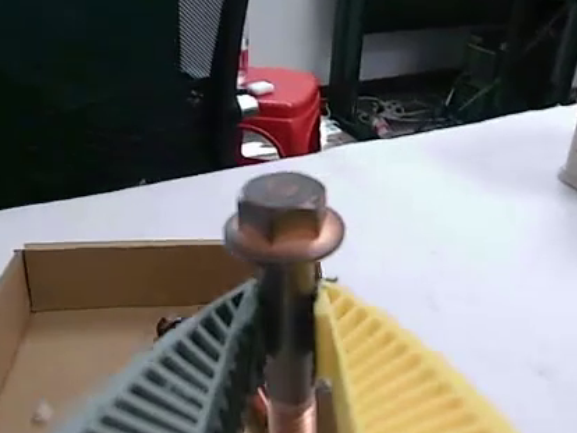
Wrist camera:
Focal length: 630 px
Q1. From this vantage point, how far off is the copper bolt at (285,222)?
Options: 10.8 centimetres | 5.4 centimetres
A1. 10.8 centimetres

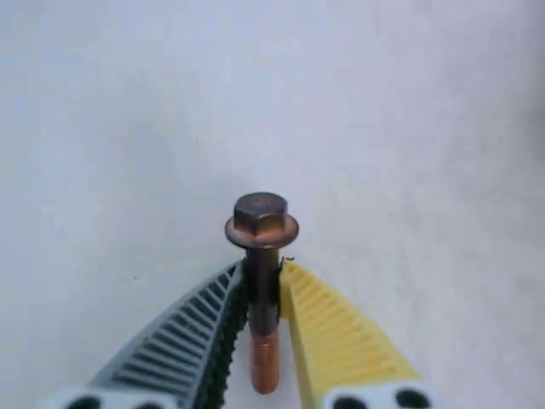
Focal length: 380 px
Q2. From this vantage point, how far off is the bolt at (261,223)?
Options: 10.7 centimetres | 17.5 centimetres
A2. 10.7 centimetres

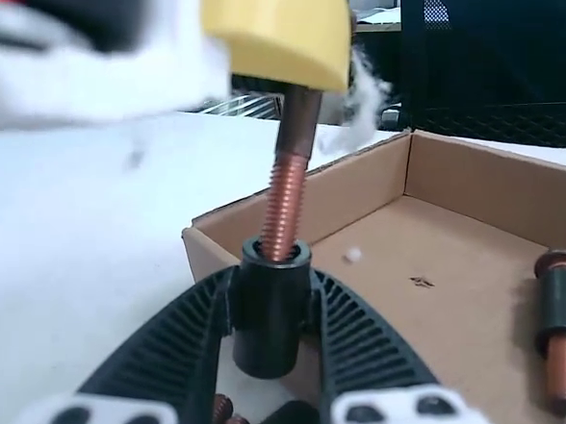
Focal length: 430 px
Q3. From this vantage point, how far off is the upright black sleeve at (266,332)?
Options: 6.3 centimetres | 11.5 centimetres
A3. 11.5 centimetres

